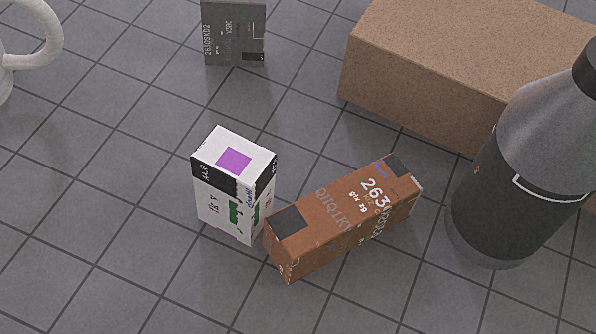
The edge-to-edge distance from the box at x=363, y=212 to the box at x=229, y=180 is 0.5 centimeters.
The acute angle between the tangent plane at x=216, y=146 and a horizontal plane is 0°.
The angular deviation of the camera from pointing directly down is 33°.
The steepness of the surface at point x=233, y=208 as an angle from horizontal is 90°.
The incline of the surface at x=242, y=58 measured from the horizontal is 90°.
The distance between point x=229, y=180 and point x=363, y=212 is 8.1 centimeters.
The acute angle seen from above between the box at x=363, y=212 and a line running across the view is 32°.
